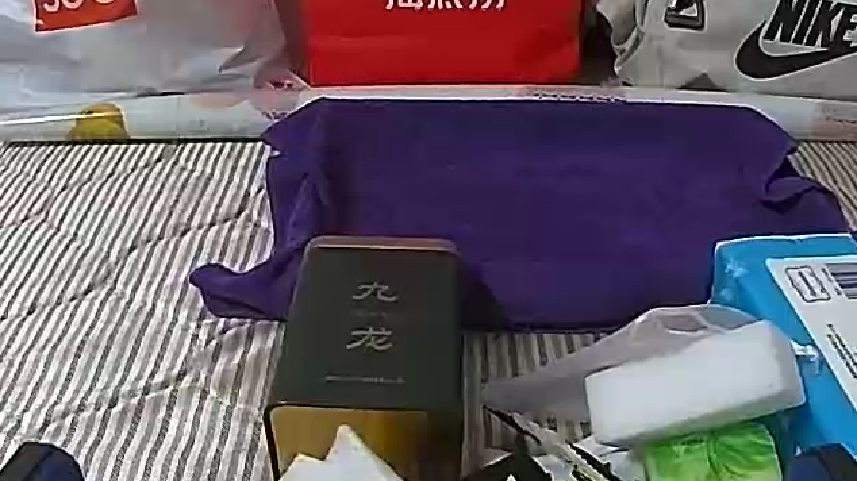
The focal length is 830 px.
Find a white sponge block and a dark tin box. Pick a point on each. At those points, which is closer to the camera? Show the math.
White sponge block: pixel (692, 393), depth ≈ 30.1 cm
Dark tin box: pixel (372, 347), depth ≈ 34.4 cm
Depths: 30.1 < 34.4
Closer to the camera: white sponge block
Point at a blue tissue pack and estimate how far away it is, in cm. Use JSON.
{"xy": [846, 354], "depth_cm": 34.3}
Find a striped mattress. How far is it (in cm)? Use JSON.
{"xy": [43, 303], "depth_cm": 46.0}
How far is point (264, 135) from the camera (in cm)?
59.2
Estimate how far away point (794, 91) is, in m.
0.644
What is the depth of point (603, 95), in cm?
62.5
